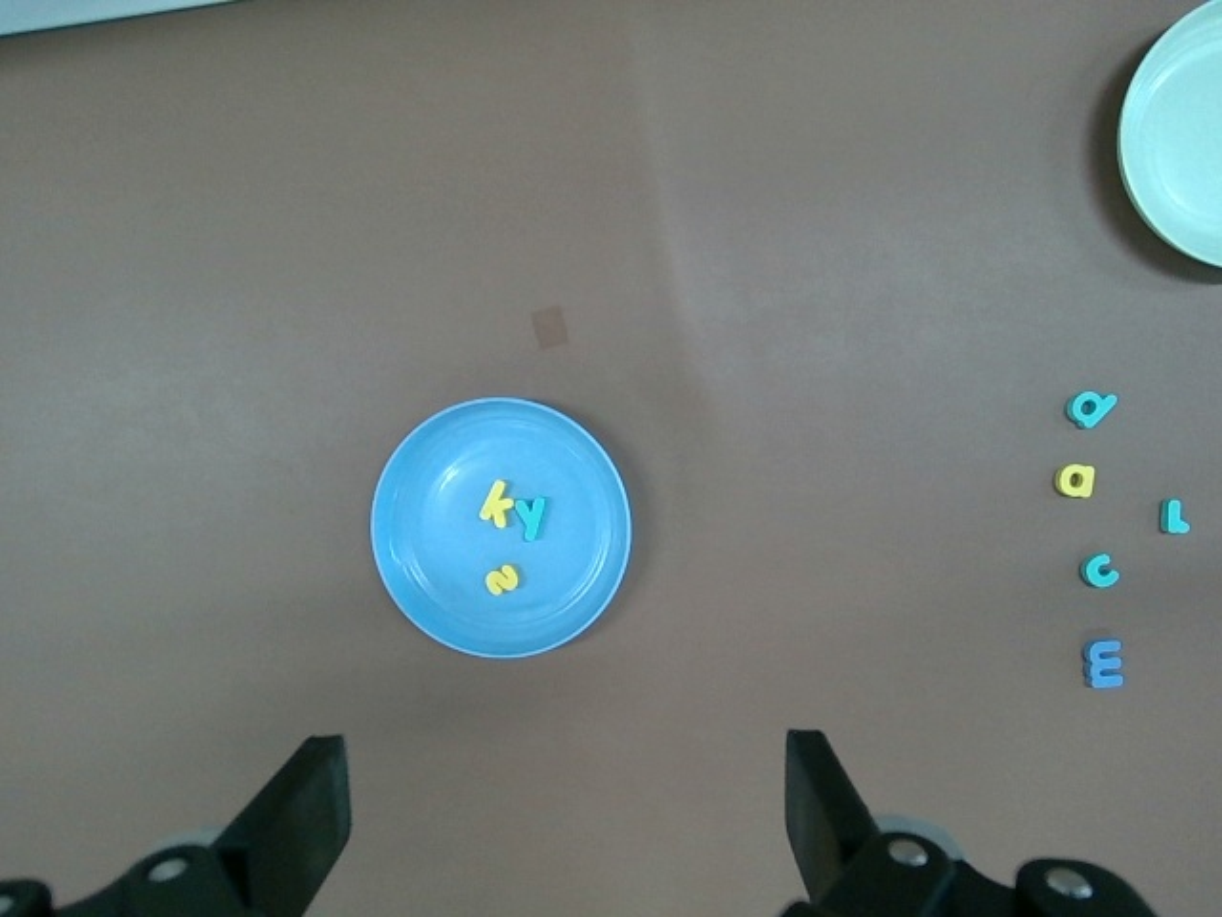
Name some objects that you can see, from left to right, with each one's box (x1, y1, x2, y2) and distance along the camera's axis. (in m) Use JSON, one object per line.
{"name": "blue plate", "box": [370, 397, 632, 657], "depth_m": 0.579}
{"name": "yellow letter", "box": [479, 480, 514, 529], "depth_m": 0.571}
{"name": "yellow letter", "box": [485, 564, 519, 596], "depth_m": 0.573}
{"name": "teal letter", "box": [514, 497, 546, 543], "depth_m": 0.570}
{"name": "yellow letter", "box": [1054, 464, 1096, 499], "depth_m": 0.564}
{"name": "blue letter", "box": [1065, 392, 1119, 430], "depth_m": 0.562}
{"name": "blue letter", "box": [1081, 554, 1121, 588], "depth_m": 0.561}
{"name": "blue letter", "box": [1083, 640, 1125, 690], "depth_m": 0.563}
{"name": "blue plate", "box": [1119, 0, 1222, 266], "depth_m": 0.540}
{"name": "blue letter", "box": [1161, 499, 1191, 535], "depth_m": 0.557}

